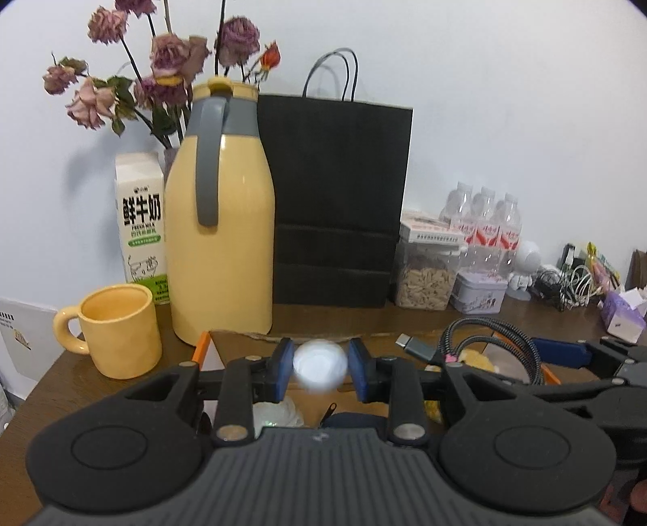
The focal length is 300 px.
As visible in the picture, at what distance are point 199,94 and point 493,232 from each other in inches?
22.48

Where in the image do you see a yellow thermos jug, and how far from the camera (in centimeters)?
(220,227), 29.7 centimeters

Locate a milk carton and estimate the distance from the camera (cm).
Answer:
[140,219], 37.1 cm

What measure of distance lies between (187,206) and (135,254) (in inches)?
6.64

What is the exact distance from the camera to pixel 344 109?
1.315 ft

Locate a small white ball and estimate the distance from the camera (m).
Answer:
(320, 365), 0.131 m

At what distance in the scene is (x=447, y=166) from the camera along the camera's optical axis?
0.547 meters

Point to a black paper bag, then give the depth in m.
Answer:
(336, 202), 0.449 m

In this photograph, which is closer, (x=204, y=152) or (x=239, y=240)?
(x=204, y=152)

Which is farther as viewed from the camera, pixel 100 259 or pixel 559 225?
pixel 559 225

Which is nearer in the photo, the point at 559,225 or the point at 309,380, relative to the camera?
the point at 309,380

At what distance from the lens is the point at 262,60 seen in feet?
0.906

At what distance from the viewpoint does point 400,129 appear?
15.82 inches

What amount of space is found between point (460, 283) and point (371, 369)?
1.517 ft

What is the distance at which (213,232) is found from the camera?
29.6 cm

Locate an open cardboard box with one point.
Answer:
[243, 344]

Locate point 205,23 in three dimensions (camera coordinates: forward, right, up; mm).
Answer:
(404, -224, 476)

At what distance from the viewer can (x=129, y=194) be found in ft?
1.145

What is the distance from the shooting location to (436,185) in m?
0.560

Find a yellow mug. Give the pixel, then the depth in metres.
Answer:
(117, 328), 0.250 metres

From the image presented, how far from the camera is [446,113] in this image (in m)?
0.506

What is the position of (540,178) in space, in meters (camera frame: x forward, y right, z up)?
(0.561, 0.528, 0.220)

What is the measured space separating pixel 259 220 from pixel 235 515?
31.2cm
